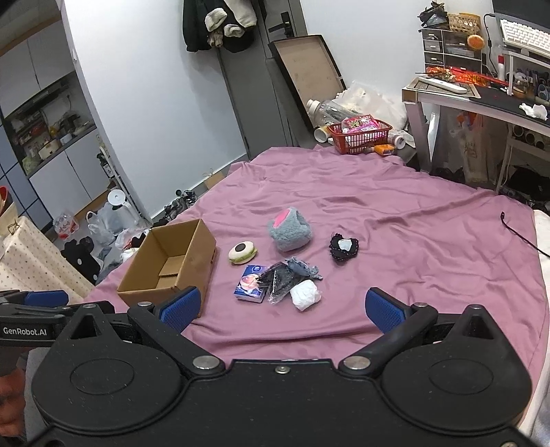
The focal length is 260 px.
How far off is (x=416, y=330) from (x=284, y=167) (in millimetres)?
753

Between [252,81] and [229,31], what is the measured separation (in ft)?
1.45

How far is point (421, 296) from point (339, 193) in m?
0.35

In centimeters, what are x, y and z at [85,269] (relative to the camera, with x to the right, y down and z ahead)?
(-121.6, 26.1, 122.5)

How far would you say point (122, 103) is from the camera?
117.3 cm

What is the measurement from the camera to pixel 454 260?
0.40 meters

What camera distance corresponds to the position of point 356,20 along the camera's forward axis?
833 mm

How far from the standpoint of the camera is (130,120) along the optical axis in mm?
1254

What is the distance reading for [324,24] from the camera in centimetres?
94.1

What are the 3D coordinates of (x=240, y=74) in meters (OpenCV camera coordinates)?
(-0.283, -1.038, 1.510)

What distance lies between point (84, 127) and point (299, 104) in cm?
236.2

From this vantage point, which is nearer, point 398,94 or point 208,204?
point 208,204

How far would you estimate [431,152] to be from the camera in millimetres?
859

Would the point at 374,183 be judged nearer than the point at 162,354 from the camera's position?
No

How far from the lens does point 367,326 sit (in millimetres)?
350

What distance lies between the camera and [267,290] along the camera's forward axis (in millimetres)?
456

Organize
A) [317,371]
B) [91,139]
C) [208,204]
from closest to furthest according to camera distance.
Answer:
[317,371] < [208,204] < [91,139]

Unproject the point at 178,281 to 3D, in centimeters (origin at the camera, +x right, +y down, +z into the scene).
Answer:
(-17.7, 9.4, 40.9)

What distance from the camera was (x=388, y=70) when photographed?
92.0 centimetres

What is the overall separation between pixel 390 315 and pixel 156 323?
0.304 ft

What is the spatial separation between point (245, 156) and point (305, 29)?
1.16m

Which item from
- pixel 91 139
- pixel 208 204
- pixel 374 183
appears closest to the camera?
pixel 374 183

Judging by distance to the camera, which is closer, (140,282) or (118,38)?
(140,282)
